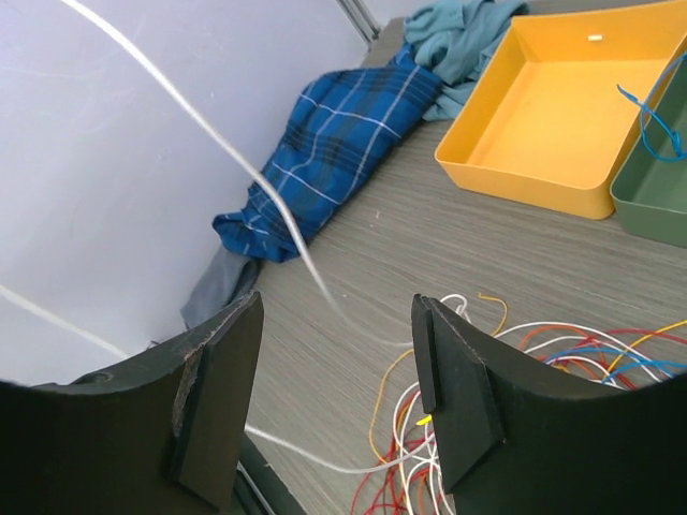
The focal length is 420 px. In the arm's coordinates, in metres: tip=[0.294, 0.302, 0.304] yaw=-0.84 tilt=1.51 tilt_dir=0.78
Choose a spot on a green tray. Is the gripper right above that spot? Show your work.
Green tray: pixel (649, 187)
Going straight down, the gripper lands at: (543, 445)
Gap right in the picture ≈ 0.148 m
Gap up in the picture ≈ 0.198 m
Picture right, in the arm's axes = (cos(yaw), sin(yaw)) = (cos(-0.84), sin(-0.84)) = (0.667, -0.745)
Picture up, in the arm's axes = (-sin(yaw), cos(yaw)) = (0.745, 0.667)
Move = gap right × picture right + gap up × picture up = 0.148 × (0.667, -0.745) + 0.198 × (0.745, 0.667) = (0.246, 0.022) m
New position = tip + move = (0.294, 0.302) + (0.246, 0.022) = (0.540, 0.324) m
Distance to move = √(0.246² + 0.022²) = 0.247 m
Lined up (within 0.02 m)? 0.247 ≥ 0.02, so no
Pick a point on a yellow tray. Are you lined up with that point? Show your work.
Yellow tray: pixel (542, 136)
Going straight down, the gripper lands at: (543, 445)
Gap right in the picture ≈ 0.084 m
Gap up in the picture ≈ 0.309 m
Picture right, in the arm's axes = (cos(yaw), sin(yaw)) = (cos(-0.84), sin(-0.84)) = (0.667, -0.745)
Picture up, in the arm's axes = (-sin(yaw), cos(yaw)) = (0.745, 0.667)
Move = gap right × picture right + gap up × picture up = 0.084 × (0.667, -0.745) + 0.309 × (0.745, 0.667) = (0.286, 0.144) m
New position = tip + move = (0.294, 0.302) + (0.286, 0.144) = (0.580, 0.446) m
Distance to move = √(0.286² + 0.144²) = 0.320 m
Lined up (within 0.02 m)? 0.320 ≥ 0.02, so no
